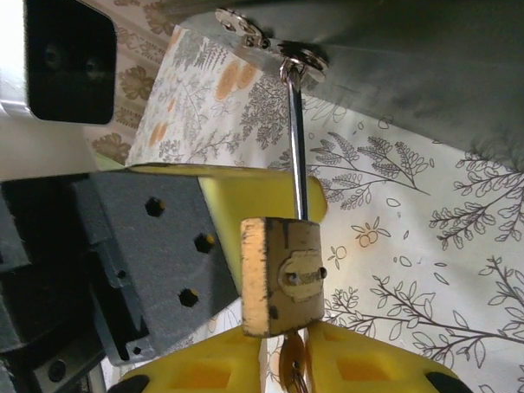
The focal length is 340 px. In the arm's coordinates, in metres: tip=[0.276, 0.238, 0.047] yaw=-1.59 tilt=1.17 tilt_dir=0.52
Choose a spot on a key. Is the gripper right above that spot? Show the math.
Key: at (294, 363)
Where the gripper would land: (371, 338)
Offset right in the image ≈ 0.004 m
Offset up in the image ≈ -0.009 m
Image right, in the arm's axes = (cos(yaw), sin(yaw)) = (cos(-1.59), sin(-1.59)) = (-0.019, -1.000)
Image up, in the arm's axes = (-sin(yaw), cos(yaw)) = (1.000, -0.019)
Move = offset right × image right + offset up × image up = 0.004 × (-0.019, -1.000) + (-0.009) × (1.000, -0.019) = (-0.009, -0.004) m
New position = tip + move = (0.276, 0.238) + (-0.009, -0.004) = (0.267, 0.234) m
Distance to move = √((-0.009)² + (-0.004)²) = 0.010 m
Lined up (within 0.02 m)? 0.010 < 0.02, so yes
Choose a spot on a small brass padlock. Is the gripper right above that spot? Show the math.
Small brass padlock: at (281, 276)
Where the gripper would land: (371, 338)
Offset right in the image ≈ 0.022 m (measured parallel to the ground, though from here the point appears left of the landing spot)
Offset up in the image ≈ 0.007 m
Image right, in the arm's axes = (cos(yaw), sin(yaw)) = (cos(-1.59), sin(-1.59)) = (-0.019, -1.000)
Image up, in the arm's axes = (-sin(yaw), cos(yaw)) = (1.000, -0.019)
Move = offset right × image right + offset up × image up = 0.022 × (-0.019, -1.000) + 0.007 × (1.000, -0.019) = (0.007, -0.022) m
New position = tip + move = (0.276, 0.238) + (0.007, -0.022) = (0.283, 0.216) m
Distance to move = √(0.007² + (-0.022)²) = 0.023 m
Lined up (within 0.02 m)? 0.023 ≥ 0.02, so no
